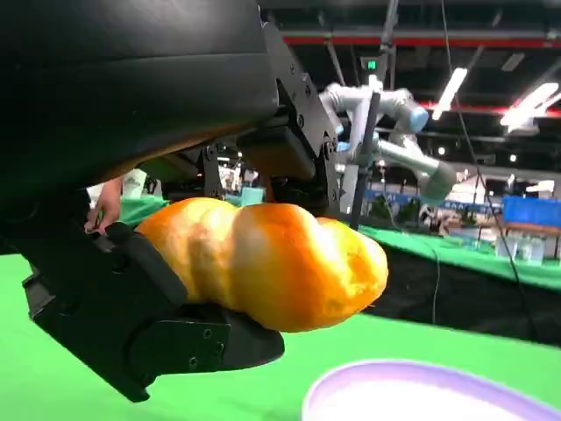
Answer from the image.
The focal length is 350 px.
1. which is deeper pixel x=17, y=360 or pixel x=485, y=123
Farther: pixel x=485, y=123
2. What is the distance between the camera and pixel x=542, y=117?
The camera is 5.61 metres from pixel x=542, y=117.
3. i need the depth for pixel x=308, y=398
0.22 metres or so.
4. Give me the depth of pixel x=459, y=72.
5.23 metres, roughly.
